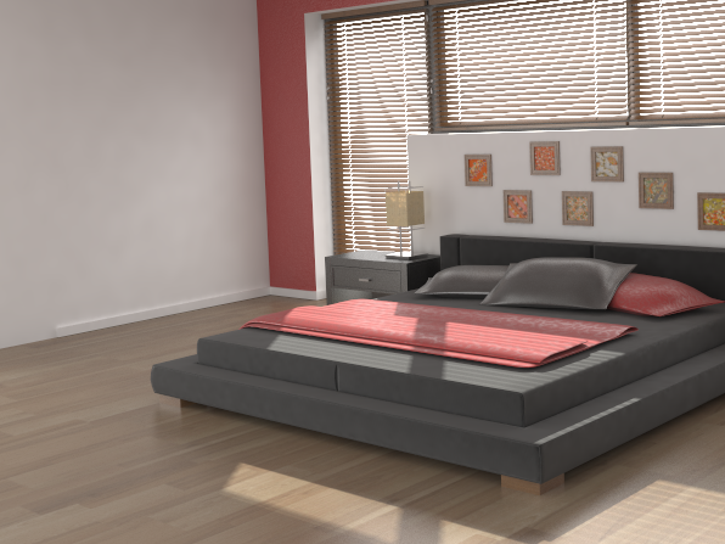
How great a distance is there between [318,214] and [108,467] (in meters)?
3.94

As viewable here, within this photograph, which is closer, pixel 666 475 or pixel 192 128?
pixel 666 475

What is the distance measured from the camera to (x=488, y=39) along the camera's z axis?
692 centimetres

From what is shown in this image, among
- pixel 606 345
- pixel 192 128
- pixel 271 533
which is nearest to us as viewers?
pixel 271 533

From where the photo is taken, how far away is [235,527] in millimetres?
3609

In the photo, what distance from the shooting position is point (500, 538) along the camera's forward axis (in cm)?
346

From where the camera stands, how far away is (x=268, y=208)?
324 inches

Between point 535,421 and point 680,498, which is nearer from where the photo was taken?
point 680,498

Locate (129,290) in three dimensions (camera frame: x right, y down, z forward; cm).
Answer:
(-159, 12, 734)

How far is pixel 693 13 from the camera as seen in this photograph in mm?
5996

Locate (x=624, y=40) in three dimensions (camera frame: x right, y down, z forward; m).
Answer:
(1.53, -1.35, 6.28)

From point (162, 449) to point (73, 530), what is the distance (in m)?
0.87

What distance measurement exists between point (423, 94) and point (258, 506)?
4.13 metres

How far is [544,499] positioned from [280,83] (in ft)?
16.0

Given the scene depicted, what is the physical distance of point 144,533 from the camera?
11.7 ft

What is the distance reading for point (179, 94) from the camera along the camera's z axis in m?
7.54

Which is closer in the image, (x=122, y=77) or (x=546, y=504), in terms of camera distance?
(x=546, y=504)

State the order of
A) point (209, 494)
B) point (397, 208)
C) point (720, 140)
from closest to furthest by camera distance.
point (209, 494), point (720, 140), point (397, 208)

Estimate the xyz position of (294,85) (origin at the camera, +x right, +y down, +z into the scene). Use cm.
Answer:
(-50, -137, 787)

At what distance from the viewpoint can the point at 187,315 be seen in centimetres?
755

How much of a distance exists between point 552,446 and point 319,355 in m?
1.25

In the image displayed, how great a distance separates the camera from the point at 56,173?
6846mm

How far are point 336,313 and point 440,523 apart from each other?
1966 millimetres
